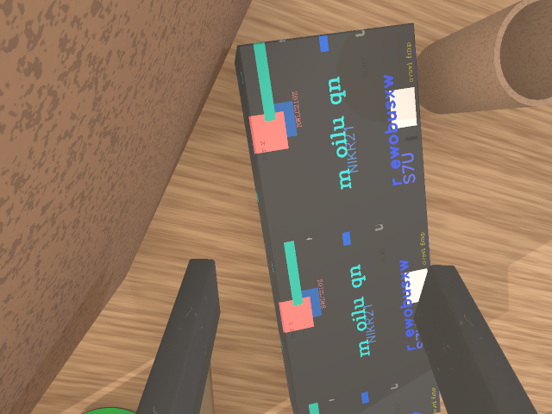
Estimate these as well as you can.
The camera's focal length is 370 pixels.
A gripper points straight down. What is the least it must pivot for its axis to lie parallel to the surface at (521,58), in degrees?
1
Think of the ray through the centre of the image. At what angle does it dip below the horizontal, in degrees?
77
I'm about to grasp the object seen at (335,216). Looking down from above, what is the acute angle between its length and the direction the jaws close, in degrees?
80
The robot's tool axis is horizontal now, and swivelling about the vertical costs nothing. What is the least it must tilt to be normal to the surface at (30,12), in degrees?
0
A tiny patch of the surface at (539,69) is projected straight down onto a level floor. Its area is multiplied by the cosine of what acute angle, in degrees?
89
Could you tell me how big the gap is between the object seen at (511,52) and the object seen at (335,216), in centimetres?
1.5
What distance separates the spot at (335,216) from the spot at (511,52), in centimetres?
11.0
